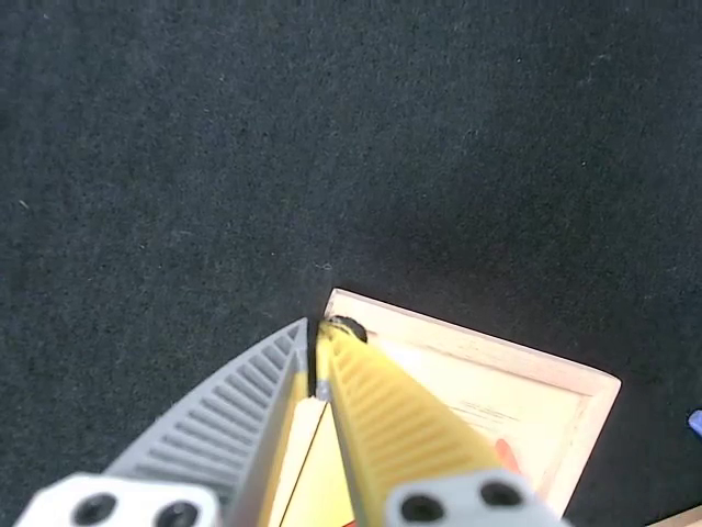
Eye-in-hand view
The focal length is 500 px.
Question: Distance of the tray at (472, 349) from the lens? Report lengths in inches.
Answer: Roughly 7.1in

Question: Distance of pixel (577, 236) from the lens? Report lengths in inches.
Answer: Roughly 7.1in

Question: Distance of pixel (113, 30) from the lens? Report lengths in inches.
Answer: Roughly 6.0in

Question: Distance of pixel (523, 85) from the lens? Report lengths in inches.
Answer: Roughly 6.7in

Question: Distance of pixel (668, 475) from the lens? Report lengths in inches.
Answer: Roughly 8.1in

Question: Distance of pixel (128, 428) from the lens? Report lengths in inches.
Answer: Roughly 6.8in

